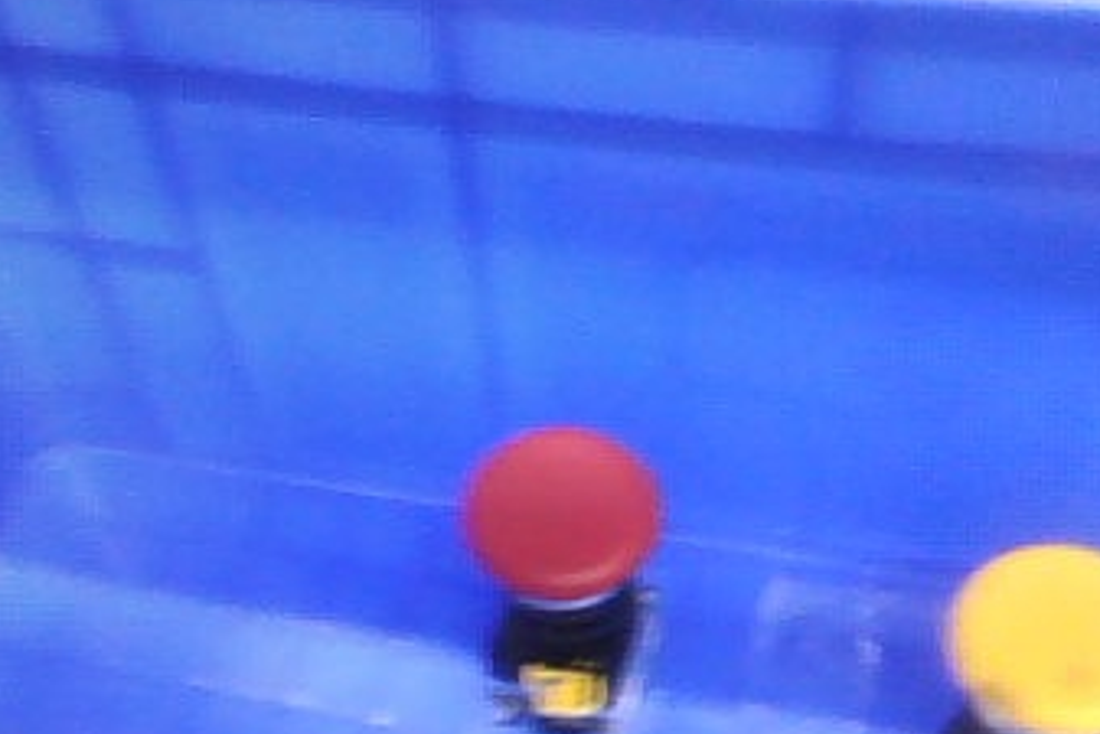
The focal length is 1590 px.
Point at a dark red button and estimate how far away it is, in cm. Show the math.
Position in the image: (559, 510)
Edge pixels: (465, 513), (660, 513)
Size in pixels = 660 − 465 = 195 px
True size ≈ 3.7 cm
Depth = focal length × true size ÷ size in pixels = 1590 × 3.7 ÷ 195 = 30.2 cm
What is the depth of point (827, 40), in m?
0.253
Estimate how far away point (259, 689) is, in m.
0.366
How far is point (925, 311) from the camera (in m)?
0.294
